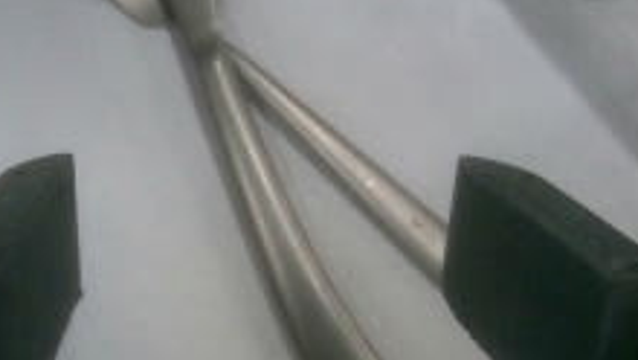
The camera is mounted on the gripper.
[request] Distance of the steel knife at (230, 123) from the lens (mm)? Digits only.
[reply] 180
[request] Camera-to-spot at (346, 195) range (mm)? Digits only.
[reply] 179
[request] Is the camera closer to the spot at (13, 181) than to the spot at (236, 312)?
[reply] Yes.
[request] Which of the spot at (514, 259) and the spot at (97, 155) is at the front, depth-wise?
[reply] spot at (514, 259)
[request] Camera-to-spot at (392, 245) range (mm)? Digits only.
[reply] 175
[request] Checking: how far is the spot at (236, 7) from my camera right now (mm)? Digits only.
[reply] 199
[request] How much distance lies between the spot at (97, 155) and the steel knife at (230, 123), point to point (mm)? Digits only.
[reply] 41
